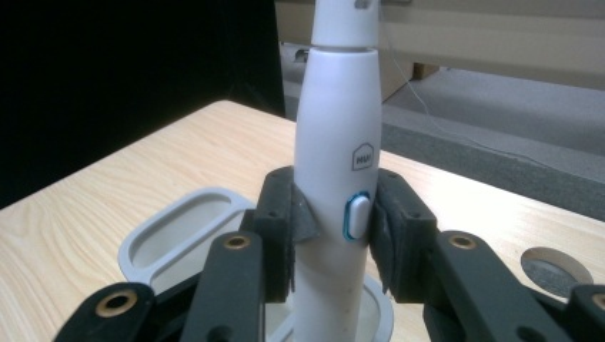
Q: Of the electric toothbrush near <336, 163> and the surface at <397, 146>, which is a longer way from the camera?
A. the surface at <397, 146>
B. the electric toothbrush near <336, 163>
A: A
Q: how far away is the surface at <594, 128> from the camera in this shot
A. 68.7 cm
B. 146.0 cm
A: B
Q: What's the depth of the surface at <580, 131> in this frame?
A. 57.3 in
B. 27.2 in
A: A
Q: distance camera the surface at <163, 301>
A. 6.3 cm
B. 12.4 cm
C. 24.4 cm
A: A
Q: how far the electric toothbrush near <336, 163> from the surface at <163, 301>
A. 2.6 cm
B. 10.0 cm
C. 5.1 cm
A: C
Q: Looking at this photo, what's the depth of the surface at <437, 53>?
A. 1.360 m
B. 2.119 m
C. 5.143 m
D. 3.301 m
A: A
